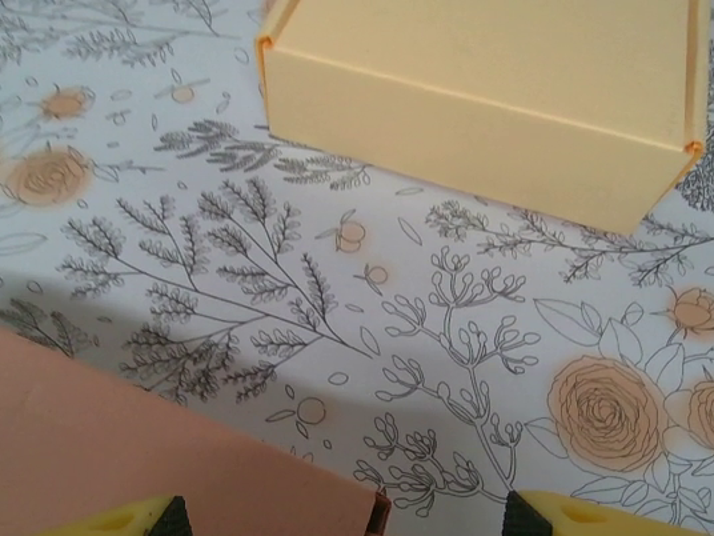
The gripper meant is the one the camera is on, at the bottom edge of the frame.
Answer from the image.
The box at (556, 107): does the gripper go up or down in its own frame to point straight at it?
up
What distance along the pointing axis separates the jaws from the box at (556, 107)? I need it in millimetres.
approx. 112 millimetres
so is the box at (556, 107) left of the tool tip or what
no
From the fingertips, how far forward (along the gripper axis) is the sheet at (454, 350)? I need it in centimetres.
approx. 9 centimetres
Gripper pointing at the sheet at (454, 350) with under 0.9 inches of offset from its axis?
no
